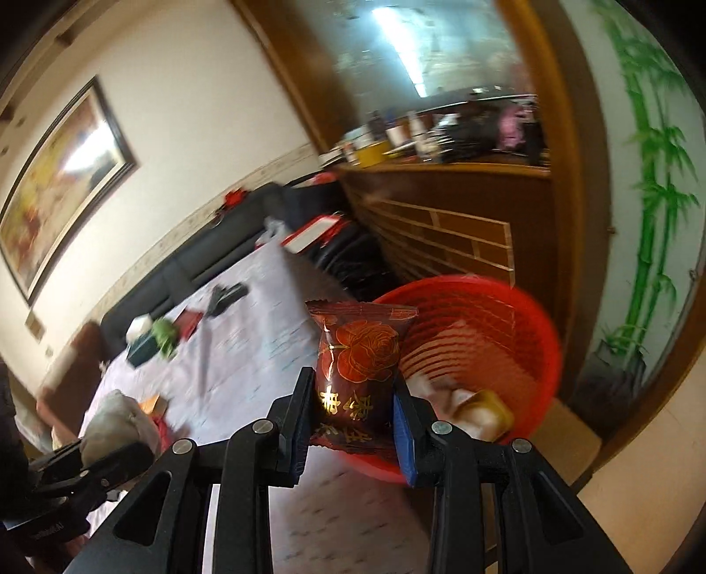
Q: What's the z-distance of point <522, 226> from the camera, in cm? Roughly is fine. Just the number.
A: 38
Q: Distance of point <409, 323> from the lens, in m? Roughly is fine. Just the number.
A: 0.11
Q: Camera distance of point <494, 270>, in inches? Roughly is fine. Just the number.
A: 20
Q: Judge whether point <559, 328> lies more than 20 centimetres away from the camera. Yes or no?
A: Yes.
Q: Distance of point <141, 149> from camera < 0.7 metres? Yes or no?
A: No.
